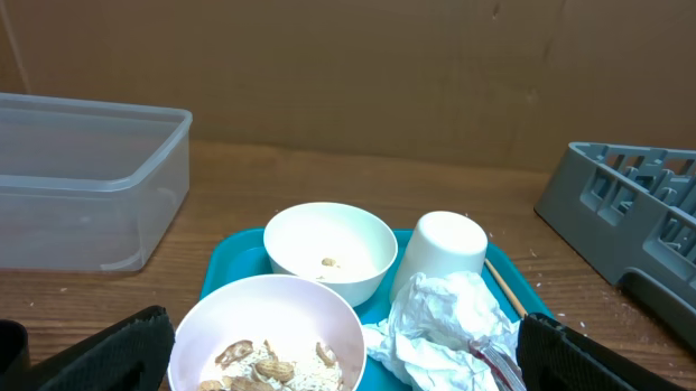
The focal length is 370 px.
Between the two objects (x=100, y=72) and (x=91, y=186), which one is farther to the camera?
(x=100, y=72)

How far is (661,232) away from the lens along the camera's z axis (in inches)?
14.13

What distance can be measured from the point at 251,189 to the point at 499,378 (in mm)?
363

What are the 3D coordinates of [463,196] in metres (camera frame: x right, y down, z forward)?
(0.170, 0.002, 0.537)

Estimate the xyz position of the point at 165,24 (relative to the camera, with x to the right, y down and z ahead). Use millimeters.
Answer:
(-253, -238, 501)

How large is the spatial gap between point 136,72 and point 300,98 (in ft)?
0.796

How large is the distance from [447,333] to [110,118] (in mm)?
422

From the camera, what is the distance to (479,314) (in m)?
0.237

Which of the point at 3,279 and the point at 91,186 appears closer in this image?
the point at 91,186

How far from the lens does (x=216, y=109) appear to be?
56.6cm

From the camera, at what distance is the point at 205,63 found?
1.741 feet

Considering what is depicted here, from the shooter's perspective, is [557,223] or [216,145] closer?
[557,223]

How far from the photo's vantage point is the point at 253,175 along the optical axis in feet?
1.683

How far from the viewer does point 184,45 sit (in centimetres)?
51.7

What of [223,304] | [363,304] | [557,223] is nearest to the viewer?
[223,304]

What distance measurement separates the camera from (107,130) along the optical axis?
0.422 metres

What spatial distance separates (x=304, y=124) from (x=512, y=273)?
378 millimetres

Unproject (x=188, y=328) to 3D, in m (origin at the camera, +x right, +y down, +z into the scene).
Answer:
(-0.101, 0.084, 0.228)

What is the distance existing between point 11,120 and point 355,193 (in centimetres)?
41.3

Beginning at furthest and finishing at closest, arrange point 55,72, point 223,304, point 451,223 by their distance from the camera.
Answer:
point 55,72, point 451,223, point 223,304

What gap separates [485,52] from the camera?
21.58 inches

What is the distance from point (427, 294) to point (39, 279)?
323 millimetres

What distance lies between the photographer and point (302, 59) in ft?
1.764
